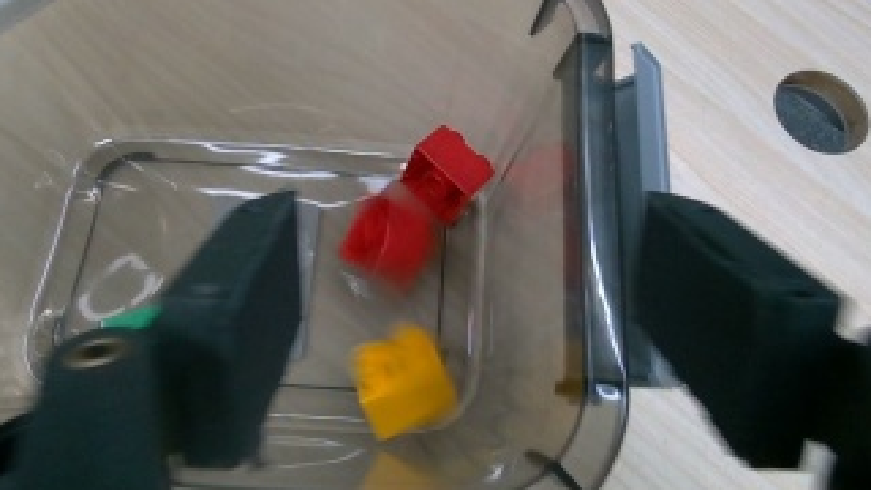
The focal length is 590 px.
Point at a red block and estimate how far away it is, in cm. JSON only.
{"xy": [450, 172], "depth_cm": 25.4}
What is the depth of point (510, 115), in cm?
23.1
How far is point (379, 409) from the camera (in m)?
0.220
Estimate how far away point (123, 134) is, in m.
0.291
